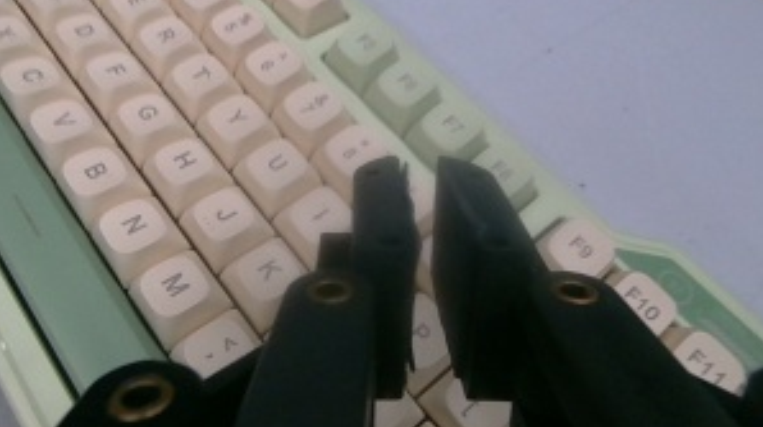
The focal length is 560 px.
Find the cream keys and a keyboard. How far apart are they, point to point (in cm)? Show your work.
Cream keys: at (272, 175), depth ≈ 14.5 cm
Keyboard: at (152, 177), depth ≈ 14.3 cm
Offset in the image plane ≈ 3.1 cm
Depth offset = 14.5 − 14.3 = 0.2 cm
Straight-line distance = √(offset in the image plane² + depth offset²) = √(3.1² + 0.2²) = 3.1 cm
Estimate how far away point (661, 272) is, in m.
0.15
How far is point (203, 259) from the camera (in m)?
0.14
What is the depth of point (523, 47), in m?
0.24
